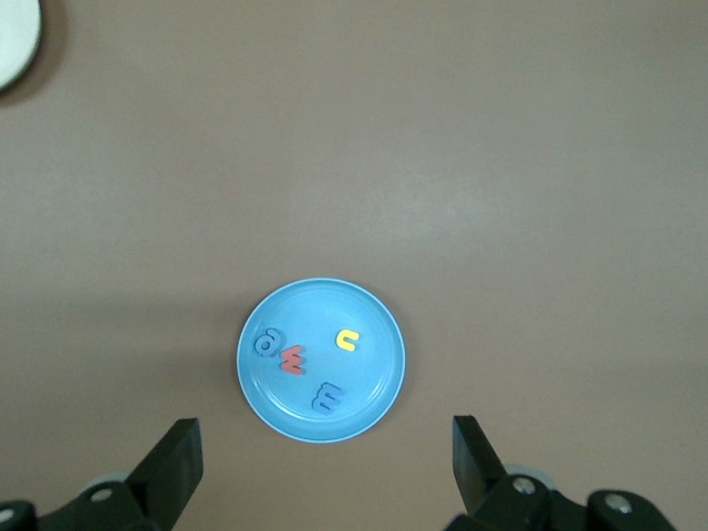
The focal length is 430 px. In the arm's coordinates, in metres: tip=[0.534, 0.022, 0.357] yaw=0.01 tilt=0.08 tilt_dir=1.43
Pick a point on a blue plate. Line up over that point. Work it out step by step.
Blue plate: at (321, 356)
Where the gripper would land: (341, 306)
Offset right in the picture ≈ -0.026 m
Offset up in the picture ≈ -0.061 m
Picture right, in the arm's axes = (cos(yaw), sin(yaw)) = (cos(0.01), sin(0.01)) = (1.000, 0.010)
Picture up, in the arm's axes = (-sin(yaw), cos(yaw)) = (-0.010, 1.000)
Move = offset right × picture right + offset up × picture up = -0.026 × (1.000, 0.010) + (-0.061) × (-0.010, 1.000) = (-0.025, -0.061) m
Goal = tip + move = (0.534, 0.022) + (-0.025, -0.061) = (0.509, -0.039) m
Distance to move = √((-0.025)² + (-0.061)²) = 0.066 m
Lined up to begin with (within 0.02 m)? 0.066 ≥ 0.02, so no
